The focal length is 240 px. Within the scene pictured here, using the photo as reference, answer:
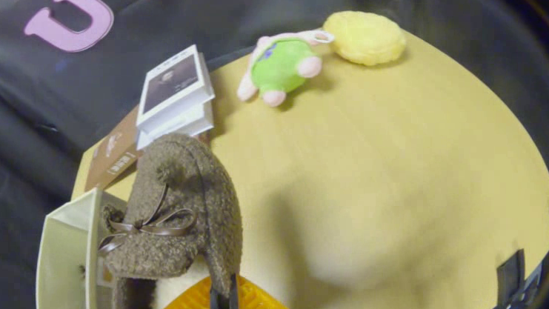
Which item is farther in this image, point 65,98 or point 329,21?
point 65,98

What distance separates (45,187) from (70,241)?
0.57 metres

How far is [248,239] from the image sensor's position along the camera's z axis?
1.117ft

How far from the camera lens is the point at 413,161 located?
0.33m

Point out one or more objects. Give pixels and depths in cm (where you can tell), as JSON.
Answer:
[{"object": "small brown ribbon bow", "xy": [147, 224]}, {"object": "storage box", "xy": [70, 273], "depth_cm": 27.4}, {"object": "yellow fluffy plush", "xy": [364, 37], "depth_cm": 40.7}, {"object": "brown flat carton", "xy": [114, 158], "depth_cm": 47.3}, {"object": "brown woolly slipper", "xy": [180, 221]}]

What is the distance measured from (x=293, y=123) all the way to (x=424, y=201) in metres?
0.27

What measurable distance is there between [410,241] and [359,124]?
227mm

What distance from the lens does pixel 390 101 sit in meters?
0.40

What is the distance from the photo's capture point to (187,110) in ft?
1.48

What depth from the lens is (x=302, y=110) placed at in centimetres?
45.9

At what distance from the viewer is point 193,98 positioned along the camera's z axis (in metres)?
0.44

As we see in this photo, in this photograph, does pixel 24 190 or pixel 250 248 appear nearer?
pixel 250 248

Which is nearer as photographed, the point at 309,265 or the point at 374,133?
the point at 309,265

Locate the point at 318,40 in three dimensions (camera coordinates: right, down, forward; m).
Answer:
(0.098, -0.262, 0.434)

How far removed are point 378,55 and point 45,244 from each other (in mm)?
748

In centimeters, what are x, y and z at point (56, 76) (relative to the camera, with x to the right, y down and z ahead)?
(-79.0, -39.3, 60.5)

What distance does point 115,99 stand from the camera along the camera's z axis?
2.607 ft

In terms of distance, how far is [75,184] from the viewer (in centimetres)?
68.0
